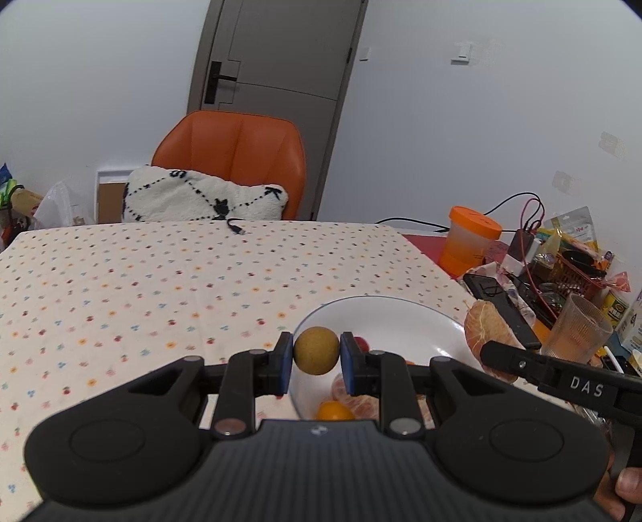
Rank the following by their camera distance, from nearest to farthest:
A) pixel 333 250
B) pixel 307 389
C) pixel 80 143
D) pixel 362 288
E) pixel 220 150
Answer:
pixel 307 389 < pixel 362 288 < pixel 333 250 < pixel 220 150 < pixel 80 143

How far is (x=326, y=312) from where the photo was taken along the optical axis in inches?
10.25

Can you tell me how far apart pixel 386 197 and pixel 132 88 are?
138.9cm

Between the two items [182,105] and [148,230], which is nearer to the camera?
[148,230]

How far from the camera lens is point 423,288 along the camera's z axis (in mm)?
410

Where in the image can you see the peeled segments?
[354, 402]

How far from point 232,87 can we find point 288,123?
2.518 ft

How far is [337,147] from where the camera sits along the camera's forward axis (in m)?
1.660

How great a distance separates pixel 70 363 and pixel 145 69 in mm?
1527

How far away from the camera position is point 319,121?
5.221 feet

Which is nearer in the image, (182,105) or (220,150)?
(220,150)

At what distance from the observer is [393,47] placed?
113.7 centimetres

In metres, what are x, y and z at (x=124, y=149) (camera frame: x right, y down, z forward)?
(-1.009, -0.615, 1.220)

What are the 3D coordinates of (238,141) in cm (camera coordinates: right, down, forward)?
(-24.3, -38.5, 82.7)

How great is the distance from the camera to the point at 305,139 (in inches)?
63.88

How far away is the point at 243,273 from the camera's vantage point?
34.9 centimetres

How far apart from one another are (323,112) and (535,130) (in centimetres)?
121.4

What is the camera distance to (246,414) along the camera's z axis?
0.216 ft
